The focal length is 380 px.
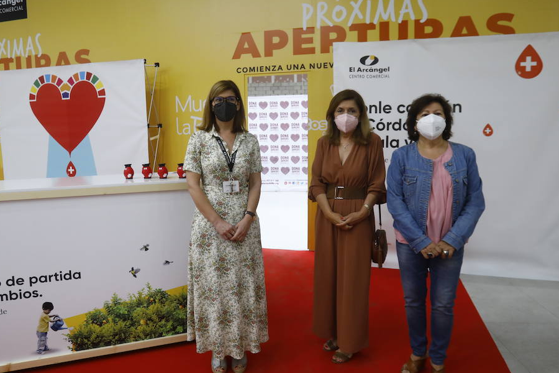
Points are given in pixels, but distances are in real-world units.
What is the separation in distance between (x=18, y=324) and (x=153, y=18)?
351 centimetres

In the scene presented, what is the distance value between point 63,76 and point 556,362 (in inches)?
203

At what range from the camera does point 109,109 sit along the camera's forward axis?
13.9 feet

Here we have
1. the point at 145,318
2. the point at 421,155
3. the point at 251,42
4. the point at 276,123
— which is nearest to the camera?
the point at 421,155

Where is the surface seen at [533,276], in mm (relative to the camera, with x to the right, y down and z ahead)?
(2320, 812, 3584)

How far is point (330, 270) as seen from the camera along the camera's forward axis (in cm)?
222

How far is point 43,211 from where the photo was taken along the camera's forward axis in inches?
82.2

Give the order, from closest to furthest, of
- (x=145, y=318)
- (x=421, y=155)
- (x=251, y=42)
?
(x=421, y=155) < (x=145, y=318) < (x=251, y=42)

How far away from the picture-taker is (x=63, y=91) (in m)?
4.33

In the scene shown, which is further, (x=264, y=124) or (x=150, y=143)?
(x=264, y=124)

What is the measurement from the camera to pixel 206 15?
417cm

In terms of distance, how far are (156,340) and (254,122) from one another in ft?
15.5

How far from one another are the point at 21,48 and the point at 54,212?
3.92m

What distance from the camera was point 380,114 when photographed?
12.0 feet

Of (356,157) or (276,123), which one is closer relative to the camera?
(356,157)

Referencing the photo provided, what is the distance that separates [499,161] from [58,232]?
11.8ft

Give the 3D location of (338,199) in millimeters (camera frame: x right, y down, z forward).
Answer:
(327, 71, 2152)

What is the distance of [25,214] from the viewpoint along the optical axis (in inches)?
81.1

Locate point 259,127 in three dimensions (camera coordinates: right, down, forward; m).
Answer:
(-0.35, -1.04, 6.61)

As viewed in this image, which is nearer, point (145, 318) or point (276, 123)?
point (145, 318)

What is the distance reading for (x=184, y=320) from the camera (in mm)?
2465

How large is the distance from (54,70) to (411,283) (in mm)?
4459

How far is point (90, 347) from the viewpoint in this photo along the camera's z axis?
90.1 inches
